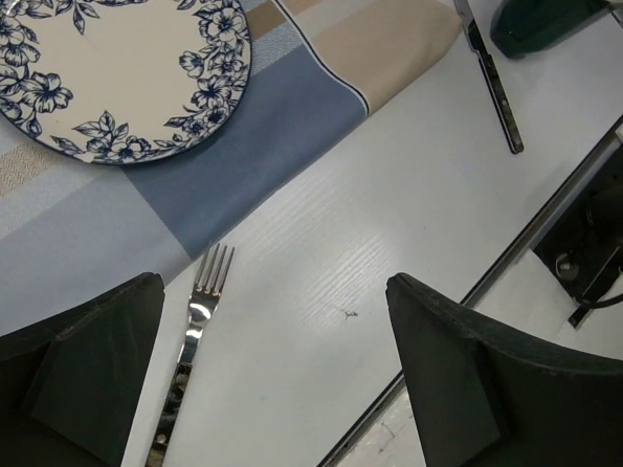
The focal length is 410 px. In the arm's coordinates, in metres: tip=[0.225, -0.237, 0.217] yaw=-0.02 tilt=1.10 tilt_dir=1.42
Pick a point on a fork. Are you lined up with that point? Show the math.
Fork: at (212, 273)
Where the gripper would land if lowered straight down: (226, 297)
Gap right in the image ~ -0.013 m
Gap up in the image ~ 0.019 m
Image right, in the arm's axes = (cos(yaw), sin(yaw)) = (cos(-0.02), sin(-0.02)) = (1.000, -0.020)
Image up, in the arm's axes = (-sin(yaw), cos(yaw)) = (0.020, 1.000)
Move = gap right * image right + gap up * image up = -0.013 * (1.000, -0.020) + 0.019 * (0.020, 1.000) = (-0.013, 0.019) m
New position = tip + move = (0.225, -0.237) + (-0.013, 0.019) = (0.212, -0.218) m
Distance to move = sqrt((-0.013)**2 + 0.019**2) = 0.023 m
Lined up (within 0.02 m)? 0.023 >= 0.02, so no
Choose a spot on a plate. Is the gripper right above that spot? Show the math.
Plate: at (118, 69)
Where the gripper would land if lowered straight down: (226, 297)
Gap right in the image ~ -0.097 m
Gap up in the image ~ 0.187 m
Image right, in the arm's axes = (cos(yaw), sin(yaw)) = (cos(-0.02), sin(-0.02)) = (1.000, -0.020)
Image up, in the arm's axes = (-sin(yaw), cos(yaw)) = (0.020, 1.000)
Move = gap right * image right + gap up * image up = -0.097 * (1.000, -0.020) + 0.187 * (0.020, 1.000) = (-0.093, 0.189) m
New position = tip + move = (0.225, -0.237) + (-0.093, 0.189) = (0.132, -0.048) m
Distance to move = sqrt((-0.093)**2 + 0.189**2) = 0.211 m
Lined up (within 0.02 m)? 0.211 >= 0.02, so no
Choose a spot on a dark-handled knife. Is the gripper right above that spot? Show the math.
Dark-handled knife: at (474, 40)
Where the gripper would land if lowered straight down: (226, 297)
Gap right in the image ~ 0.267 m
Gap up in the image ~ 0.282 m
Image right, in the arm's axes = (cos(yaw), sin(yaw)) = (cos(-0.02), sin(-0.02)) = (1.000, -0.020)
Image up, in the arm's axes = (-sin(yaw), cos(yaw)) = (0.020, 1.000)
Move = gap right * image right + gap up * image up = 0.267 * (1.000, -0.020) + 0.282 * (0.020, 1.000) = (0.273, 0.277) m
New position = tip + move = (0.225, -0.237) + (0.273, 0.277) = (0.498, 0.040) m
Distance to move = sqrt(0.273**2 + 0.277**2) = 0.389 m
Lined up (within 0.02 m)? 0.389 >= 0.02, so no
